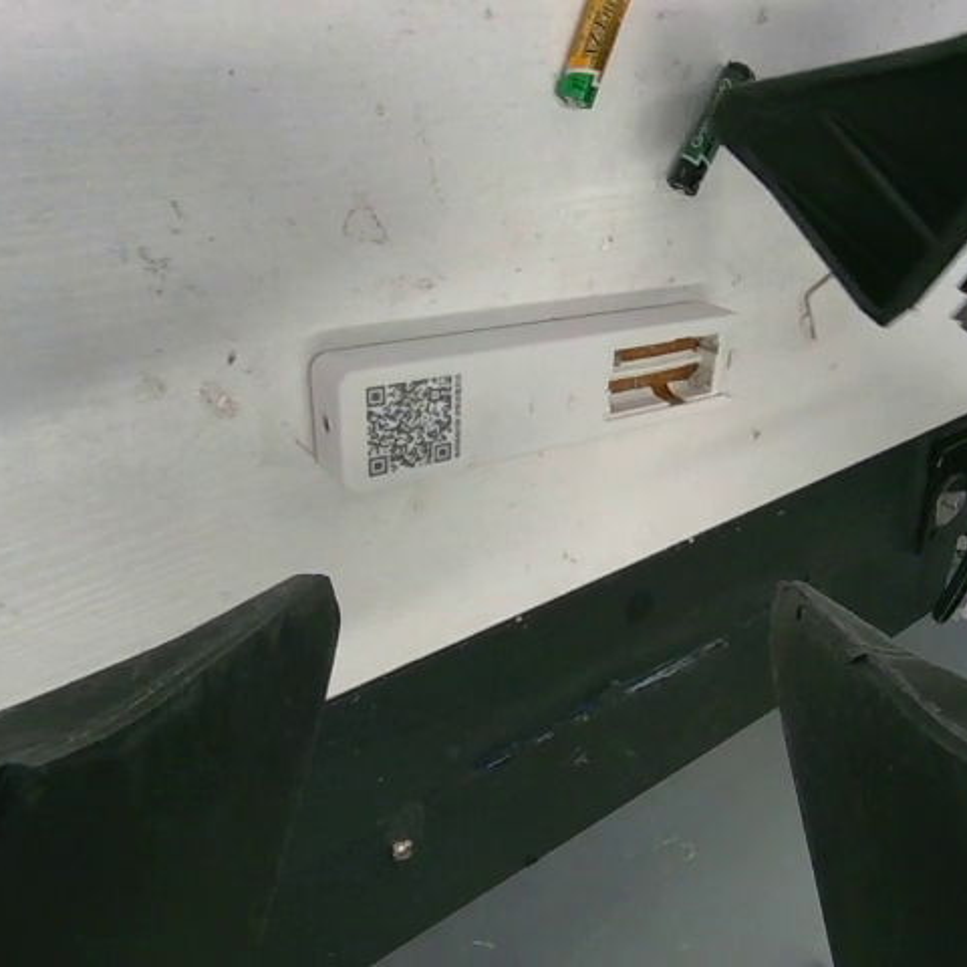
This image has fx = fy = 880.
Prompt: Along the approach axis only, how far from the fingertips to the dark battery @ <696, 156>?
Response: 7.1 in

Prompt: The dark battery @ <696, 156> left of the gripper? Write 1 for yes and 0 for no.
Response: 0

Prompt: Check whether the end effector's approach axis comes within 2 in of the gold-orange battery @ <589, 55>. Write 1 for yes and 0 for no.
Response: 1

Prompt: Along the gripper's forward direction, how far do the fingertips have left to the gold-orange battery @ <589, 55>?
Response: 6.6 in

